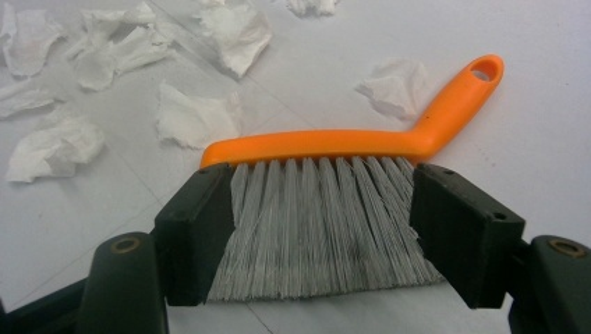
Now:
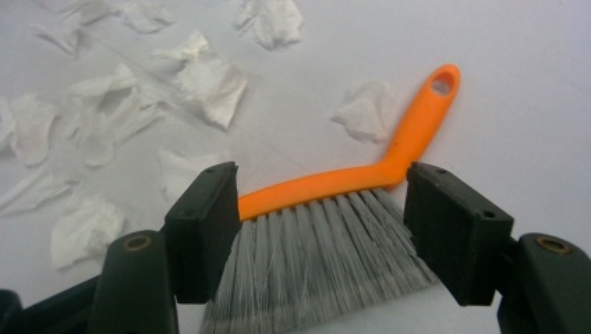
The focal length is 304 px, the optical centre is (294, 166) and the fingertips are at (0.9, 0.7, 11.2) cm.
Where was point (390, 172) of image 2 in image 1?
[418, 142]
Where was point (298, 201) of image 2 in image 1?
[308, 153]
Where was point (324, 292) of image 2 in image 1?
[320, 259]
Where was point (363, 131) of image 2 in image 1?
[390, 102]
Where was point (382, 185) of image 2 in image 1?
[408, 154]
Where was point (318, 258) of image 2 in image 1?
[320, 219]
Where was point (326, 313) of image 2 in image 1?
[319, 285]
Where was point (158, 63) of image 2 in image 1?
[182, 8]
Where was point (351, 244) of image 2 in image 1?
[363, 213]
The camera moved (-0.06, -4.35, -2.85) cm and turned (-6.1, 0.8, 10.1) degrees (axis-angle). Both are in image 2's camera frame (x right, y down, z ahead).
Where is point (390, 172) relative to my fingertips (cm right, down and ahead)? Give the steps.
In image 1: (418, 142)
Lens distortion: small
With the camera's turn undone = (418, 142) rotated by (6.1, -0.8, -10.1) degrees = (406, 88)
Disparity in y = 88 - 172 = -84 px
Pixels from centre = 88 - 166 = -78 px
Depth = (focal length · move down - pixels from centre · move ahead) / disparity = (304 · (-4.35) - (-78) · (-2.85)) / (-84) = (-1322.4 - 222.3) / (-84) = -1544.7 / (-84) = 18.4 cm
Right of the camera = (x - centre x) · depth / focal length = (390 - 294) · 18.4 / 304 = 5.8 cm
Down from the camera = (y - centre y) · depth / focal length = (172 - 166) · 18.4 / 304 = 0.4 cm
From the fingertips = (right, down, depth) - fingertips = (5.8, 0.4, 18.4) - (0.9, 0.7, 11.2) = (4.9, -0.3, 7.2) cm
Between the fingers? no
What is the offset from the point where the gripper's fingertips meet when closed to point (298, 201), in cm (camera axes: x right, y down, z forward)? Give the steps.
In image 1: (308, 153)
Lens distortion: small
With the camera's turn undone = (308, 153) rotated by (6.1, -0.8, -10.1) degrees = (299, 119)
Disparity in y = 119 - 201 = -82 px
Pixels from centre = 119 - 166 = -47 px
Depth = (focal length · move down - pixels from centre · move ahead) / disparity = (304 · (-4.35) - (-47) · (-2.85)) / (-82) = (-1322.4 - 133.95) / (-82) = -1456.35 / (-82) = 17.8 cm
Right of the camera = (x - centre x) · depth / focal length = (298 - 294) · 17.8 / 304 = 0.2 cm
Down from the camera = (y - centre y) · depth / focal length = (201 - 166) · 17.8 / 304 = 2.0 cm
From the fingertips = (right, down, depth) - fingertips = (0.2, 2.0, 17.8) - (0.9, 0.7, 11.2) = (-0.7, 1.3, 6.6) cm
Between the fingers? no
